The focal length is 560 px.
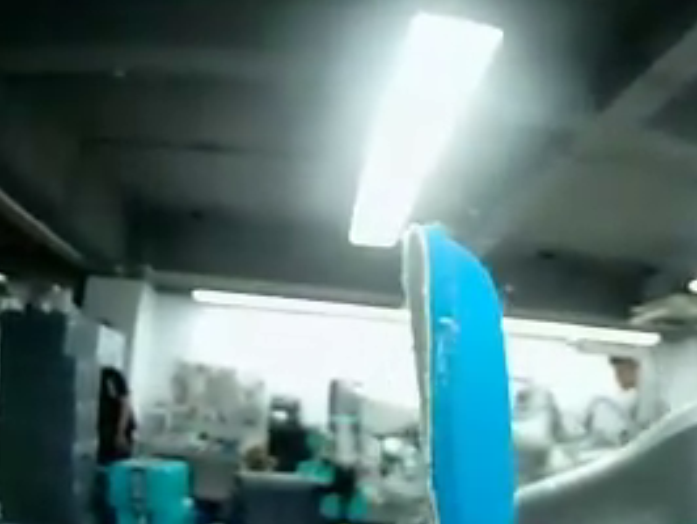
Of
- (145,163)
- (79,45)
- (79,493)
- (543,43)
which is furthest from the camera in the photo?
(145,163)

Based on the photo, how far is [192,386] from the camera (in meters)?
5.457

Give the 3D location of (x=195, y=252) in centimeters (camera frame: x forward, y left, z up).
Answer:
(560.7, 159.8, 11.7)

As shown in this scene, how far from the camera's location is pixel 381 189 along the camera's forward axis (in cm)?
305.8

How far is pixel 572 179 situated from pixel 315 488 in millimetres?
2636

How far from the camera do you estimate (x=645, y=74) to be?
2.032 metres

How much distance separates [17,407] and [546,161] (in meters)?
2.968

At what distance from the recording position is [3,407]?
1625 millimetres

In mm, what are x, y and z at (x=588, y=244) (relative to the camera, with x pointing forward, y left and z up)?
(4495, -2063, 174)

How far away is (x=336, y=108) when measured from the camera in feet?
11.145

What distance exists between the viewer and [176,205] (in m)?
5.263

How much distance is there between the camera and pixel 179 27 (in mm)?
2872

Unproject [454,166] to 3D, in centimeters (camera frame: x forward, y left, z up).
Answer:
(375.0, -71.5, 66.6)

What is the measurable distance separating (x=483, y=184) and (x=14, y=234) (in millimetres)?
4892

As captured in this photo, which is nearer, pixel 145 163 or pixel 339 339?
pixel 145 163

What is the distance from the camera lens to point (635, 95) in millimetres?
2204

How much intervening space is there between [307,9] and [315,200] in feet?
7.240

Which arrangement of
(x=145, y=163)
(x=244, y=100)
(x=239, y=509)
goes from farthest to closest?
(x=145, y=163), (x=244, y=100), (x=239, y=509)

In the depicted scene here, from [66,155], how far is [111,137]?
2.259 ft

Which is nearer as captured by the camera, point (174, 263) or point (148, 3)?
point (148, 3)

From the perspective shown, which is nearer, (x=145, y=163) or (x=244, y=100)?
(x=244, y=100)

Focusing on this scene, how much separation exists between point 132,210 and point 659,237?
16.551 ft

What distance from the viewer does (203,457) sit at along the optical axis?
15.582ft
